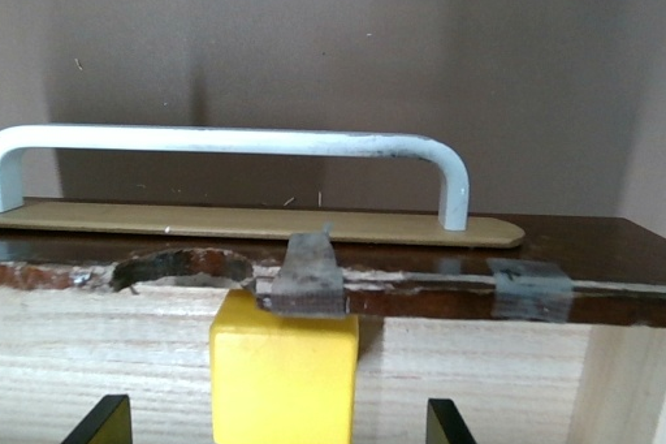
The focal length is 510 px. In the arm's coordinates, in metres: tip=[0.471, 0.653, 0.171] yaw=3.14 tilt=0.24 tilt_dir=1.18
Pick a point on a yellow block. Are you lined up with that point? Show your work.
Yellow block: at (285, 388)
Spot straight below the gripper: (286, 399)
Offset right in the image ~ 0.000 m
Offset up in the image ~ 0.004 m
Image right, in the arm's axes = (cos(yaw), sin(yaw)) = (cos(3.14), sin(3.14)) = (-1.000, 0.002)
Image up, in the arm's axes = (-sin(yaw), cos(yaw)) = (-0.002, -1.000)
Move = offset right * image right + offset up * image up = 0.000 * (-1.000, 0.002) + 0.004 * (-0.002, -1.000) = (0.000, -0.004) m
New position = tip + move = (0.471, 0.653) + (0.000, -0.004) = (0.471, 0.649) m
Distance to move = sqrt(0.000**2 + (-0.004)**2) = 0.004 m
Lined up (within 0.02 m)? 0.004 < 0.02, so yes
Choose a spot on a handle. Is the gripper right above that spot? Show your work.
Handle: at (221, 141)
Spot straight below the gripper: (286, 399)
Offset right in the image ~ -0.020 m
Offset up in the image ~ 0.083 m
Image right, in the arm's axes = (cos(yaw), sin(yaw)) = (cos(3.14), sin(3.14)) = (-1.000, 0.002)
Image up, in the arm's axes = (-sin(yaw), cos(yaw)) = (-0.002, -1.000)
Move = offset right * image right + offset up * image up = -0.020 * (-1.000, 0.002) + 0.083 * (-0.002, -1.000) = (0.020, -0.083) m
New position = tip + move = (0.471, 0.653) + (0.020, -0.083) = (0.491, 0.570) m
Distance to move = sqrt(0.020**2 + (-0.083)**2) = 0.085 m
Lined up (within 0.02 m)? 0.085 >= 0.02, so no
